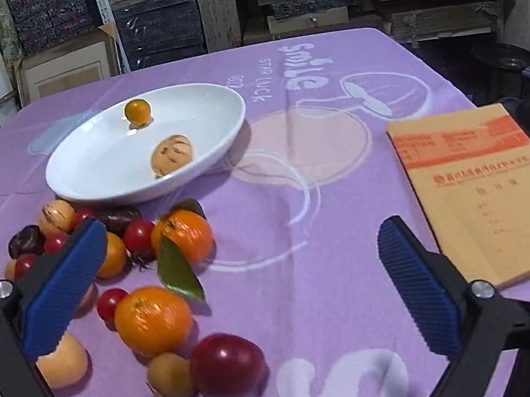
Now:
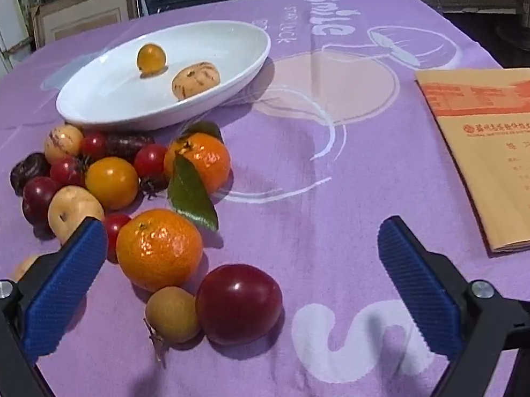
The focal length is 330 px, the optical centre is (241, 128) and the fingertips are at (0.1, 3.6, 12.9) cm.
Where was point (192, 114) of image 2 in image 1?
[175, 187]
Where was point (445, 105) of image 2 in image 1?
[416, 157]
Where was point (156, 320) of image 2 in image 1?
[156, 383]
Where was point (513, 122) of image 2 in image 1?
[484, 165]
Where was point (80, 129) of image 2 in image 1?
[71, 204]
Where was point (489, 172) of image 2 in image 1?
[459, 222]
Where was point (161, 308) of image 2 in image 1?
[160, 373]
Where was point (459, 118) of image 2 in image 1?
[430, 168]
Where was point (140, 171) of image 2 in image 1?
[130, 245]
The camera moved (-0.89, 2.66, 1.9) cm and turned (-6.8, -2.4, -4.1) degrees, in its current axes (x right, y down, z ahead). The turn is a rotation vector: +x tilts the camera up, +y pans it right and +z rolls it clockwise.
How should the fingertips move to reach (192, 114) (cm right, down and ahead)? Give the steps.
Same point in image 1: (175, 187)
Lens distortion: small
Corrected for the turn = (175, 187) rotated by (6.8, 2.4, 4.1) degrees = (187, 143)
Parallax in y = 143 - 114 = 29 px
Pixels from centre = 143 - 128 = 15 px
Depth = (focal length × move down - pixels from centre × move ahead) / parallax = (330 × 2.66 - 15 × 1.9) / 29 = (877.8 - 28.5) / 29 = 849.3 / 29 = 29.3 cm
Right of the camera = (x - centre x) × depth / focal length = (192 - 241) × 29.3 / 330 = -4.4 cm
Down from the camera = (y - centre y) × depth / focal length = (114 - 128) × 29.3 / 330 = -1.2 cm
From the fingertips = (right, down, depth) - fingertips = (-4.4, -1.2, 29.3) - (0.1, 3.6, 12.9) = (-4.5, -4.8, 16.4) cm
Would the fingertips close on that exact spot? no
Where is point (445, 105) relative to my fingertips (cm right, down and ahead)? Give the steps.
Same point in image 1: (416, 157)
Lens distortion: too large to triangulate
Estimated depth ≈ 25.5 cm
Right of the camera ≈ 18.3 cm
Down from the camera ≈ -2.0 cm
From the fingertips = (right, down, depth) - fingertips = (18.3, -2.0, 25.5) - (0.1, 3.6, 12.9) = (18.2, -5.6, 12.6) cm
Would the fingertips close on that exact spot? no
